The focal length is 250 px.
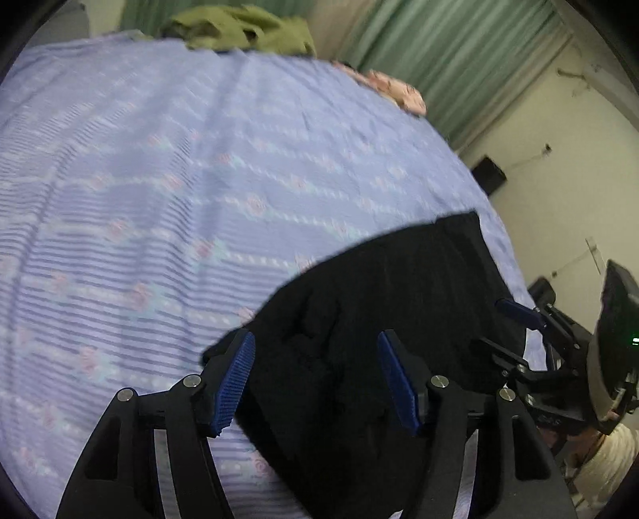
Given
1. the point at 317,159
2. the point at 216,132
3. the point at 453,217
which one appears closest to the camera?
the point at 216,132

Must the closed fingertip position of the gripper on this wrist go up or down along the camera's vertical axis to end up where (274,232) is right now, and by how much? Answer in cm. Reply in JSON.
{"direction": "up", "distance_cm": 6.6}

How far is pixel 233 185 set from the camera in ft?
0.658

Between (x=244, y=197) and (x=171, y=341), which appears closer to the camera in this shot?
(x=171, y=341)

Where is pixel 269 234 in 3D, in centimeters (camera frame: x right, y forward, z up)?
(-3.8, 19.3, 2.9)

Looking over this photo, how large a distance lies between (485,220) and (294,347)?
630 mm

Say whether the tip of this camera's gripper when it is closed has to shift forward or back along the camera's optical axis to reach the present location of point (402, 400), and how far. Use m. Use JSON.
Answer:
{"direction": "back", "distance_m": 0.056}

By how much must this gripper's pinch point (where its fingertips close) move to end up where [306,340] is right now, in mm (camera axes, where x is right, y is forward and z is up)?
(-6, 27, -12)

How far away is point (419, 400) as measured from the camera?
0.217 feet

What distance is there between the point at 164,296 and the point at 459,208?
0.520 m

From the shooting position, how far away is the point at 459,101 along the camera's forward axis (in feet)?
4.729

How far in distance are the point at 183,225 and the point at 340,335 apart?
0.142 m

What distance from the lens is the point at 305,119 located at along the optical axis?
32.2cm

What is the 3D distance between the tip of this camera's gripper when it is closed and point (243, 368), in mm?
49

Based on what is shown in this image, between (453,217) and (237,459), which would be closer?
(237,459)

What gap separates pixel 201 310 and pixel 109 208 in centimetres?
11.8

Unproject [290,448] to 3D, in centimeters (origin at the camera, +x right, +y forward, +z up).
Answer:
(-1.5, 11.7, -10.6)

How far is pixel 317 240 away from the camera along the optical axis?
0.698ft

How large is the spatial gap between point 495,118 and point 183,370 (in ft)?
8.883

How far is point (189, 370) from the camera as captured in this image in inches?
4.84

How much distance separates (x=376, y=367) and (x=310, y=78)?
66.2 cm

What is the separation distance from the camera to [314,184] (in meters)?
0.249

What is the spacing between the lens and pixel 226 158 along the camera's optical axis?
0.697ft

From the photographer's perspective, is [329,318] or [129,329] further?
[329,318]

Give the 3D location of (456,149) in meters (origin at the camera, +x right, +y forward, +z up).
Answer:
(1.378, 1.905, 1.191)

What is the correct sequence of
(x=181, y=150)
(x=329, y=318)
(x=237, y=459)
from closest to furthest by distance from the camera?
1. (x=237, y=459)
2. (x=329, y=318)
3. (x=181, y=150)

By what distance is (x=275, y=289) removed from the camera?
0.567ft
